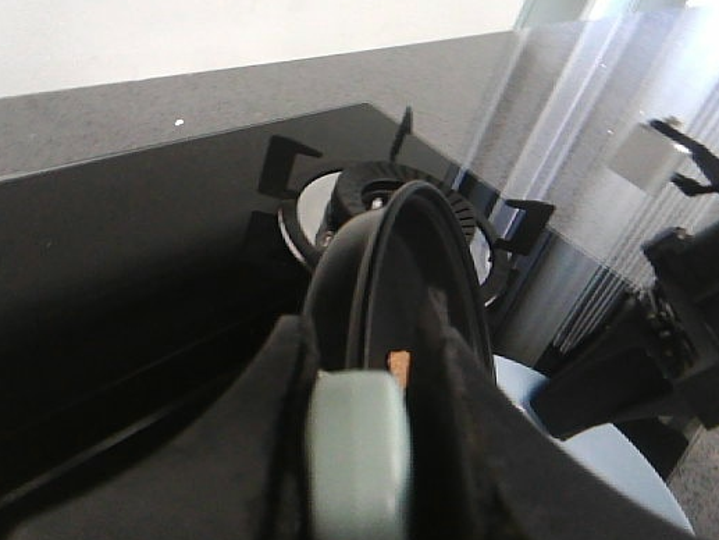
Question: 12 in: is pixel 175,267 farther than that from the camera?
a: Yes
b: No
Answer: a: Yes

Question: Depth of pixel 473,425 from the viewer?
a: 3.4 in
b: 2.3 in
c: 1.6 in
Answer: a: 3.4 in

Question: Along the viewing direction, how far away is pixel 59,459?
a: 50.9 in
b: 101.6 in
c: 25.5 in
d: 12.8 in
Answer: d: 12.8 in

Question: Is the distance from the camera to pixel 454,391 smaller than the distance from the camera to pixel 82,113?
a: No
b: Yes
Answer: b: Yes

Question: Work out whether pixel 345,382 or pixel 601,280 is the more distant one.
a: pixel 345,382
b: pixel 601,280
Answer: b: pixel 601,280

